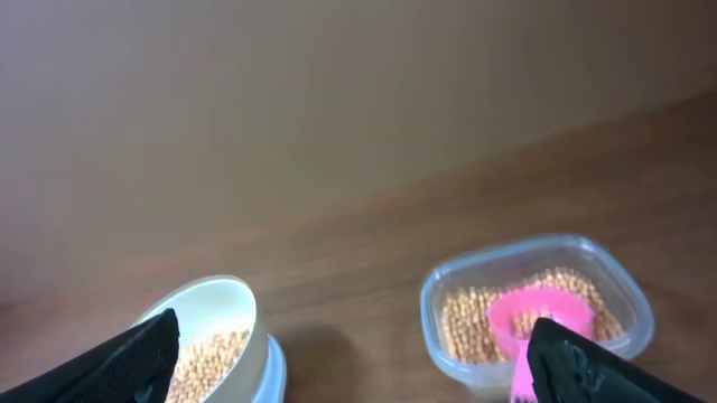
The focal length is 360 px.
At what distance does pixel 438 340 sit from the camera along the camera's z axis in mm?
288

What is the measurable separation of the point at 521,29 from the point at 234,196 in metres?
0.525

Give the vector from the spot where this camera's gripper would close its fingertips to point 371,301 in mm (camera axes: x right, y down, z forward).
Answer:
(20, 88, 347)

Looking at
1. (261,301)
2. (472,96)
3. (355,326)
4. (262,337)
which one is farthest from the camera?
(472,96)

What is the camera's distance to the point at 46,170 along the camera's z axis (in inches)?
24.88

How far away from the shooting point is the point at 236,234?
69.9cm

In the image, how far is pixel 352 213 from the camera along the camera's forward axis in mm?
620

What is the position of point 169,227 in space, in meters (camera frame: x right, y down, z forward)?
(-0.355, 0.052, 0.693)

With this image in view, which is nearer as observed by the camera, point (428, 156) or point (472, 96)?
point (472, 96)

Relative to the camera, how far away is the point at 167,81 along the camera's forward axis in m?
0.546

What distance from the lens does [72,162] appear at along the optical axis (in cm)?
62.3

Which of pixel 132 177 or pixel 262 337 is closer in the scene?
pixel 262 337

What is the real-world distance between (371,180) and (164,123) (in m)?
0.351

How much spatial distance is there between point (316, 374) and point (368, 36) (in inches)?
17.22

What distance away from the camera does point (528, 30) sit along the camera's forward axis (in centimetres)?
50.0

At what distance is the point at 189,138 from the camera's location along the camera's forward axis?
23.40 inches

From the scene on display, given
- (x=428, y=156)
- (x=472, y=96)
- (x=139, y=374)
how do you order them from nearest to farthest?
(x=139, y=374) < (x=472, y=96) < (x=428, y=156)

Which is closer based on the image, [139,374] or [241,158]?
[139,374]

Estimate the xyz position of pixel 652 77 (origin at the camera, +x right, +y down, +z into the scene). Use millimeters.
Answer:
(439, -182, 531)

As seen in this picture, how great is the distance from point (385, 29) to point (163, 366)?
0.508m

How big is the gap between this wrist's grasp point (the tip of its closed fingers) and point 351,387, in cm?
30.3

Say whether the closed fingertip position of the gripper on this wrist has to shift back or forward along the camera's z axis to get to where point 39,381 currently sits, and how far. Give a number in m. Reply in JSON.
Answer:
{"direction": "back", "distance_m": 0.035}

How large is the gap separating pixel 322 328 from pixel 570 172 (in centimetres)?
39.8

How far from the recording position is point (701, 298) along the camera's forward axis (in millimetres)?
310

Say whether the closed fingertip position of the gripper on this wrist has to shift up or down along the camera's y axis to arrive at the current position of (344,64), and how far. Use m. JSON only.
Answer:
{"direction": "up", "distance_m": 0.233}

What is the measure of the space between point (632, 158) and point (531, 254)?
0.285 m

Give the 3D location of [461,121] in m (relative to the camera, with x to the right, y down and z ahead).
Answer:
(0.167, -0.125, 0.571)
